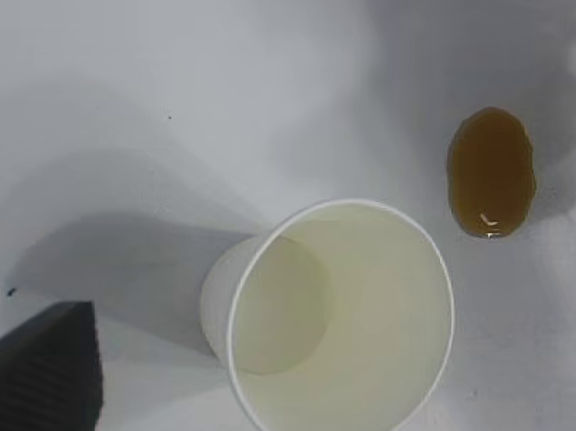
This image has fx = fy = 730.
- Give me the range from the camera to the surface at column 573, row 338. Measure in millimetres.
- 332mm.
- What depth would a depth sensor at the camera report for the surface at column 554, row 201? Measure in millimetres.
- 333mm.
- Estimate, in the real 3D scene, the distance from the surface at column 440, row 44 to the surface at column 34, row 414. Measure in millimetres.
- 255mm.
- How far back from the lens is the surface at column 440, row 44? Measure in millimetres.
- 316mm.
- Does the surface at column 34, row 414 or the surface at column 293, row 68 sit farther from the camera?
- The surface at column 293, row 68.
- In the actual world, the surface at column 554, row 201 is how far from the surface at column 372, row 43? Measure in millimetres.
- 114mm.
